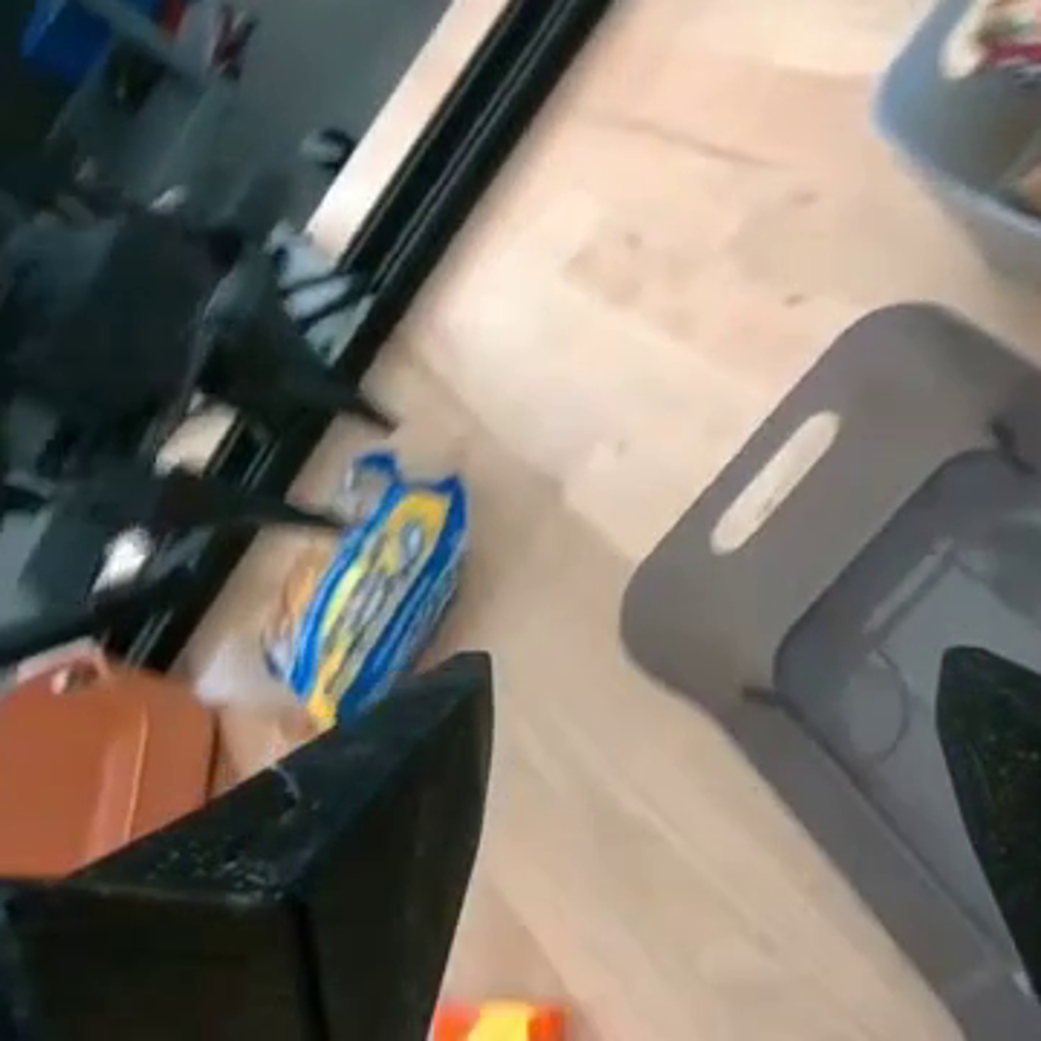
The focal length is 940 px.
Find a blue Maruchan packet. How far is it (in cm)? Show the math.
Location: (365, 605)
Edges: (306, 707), (429, 483)
Span in the image = √((429 − 306)² + (707 − 483)²) = 256 px
True span ≈ 12.4 cm
Distance = focal length × true span / span in the image = 940 × 12.4 / 256 = 45.5 cm
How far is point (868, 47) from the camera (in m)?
0.425
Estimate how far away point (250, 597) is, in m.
0.577
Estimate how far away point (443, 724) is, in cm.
8.4
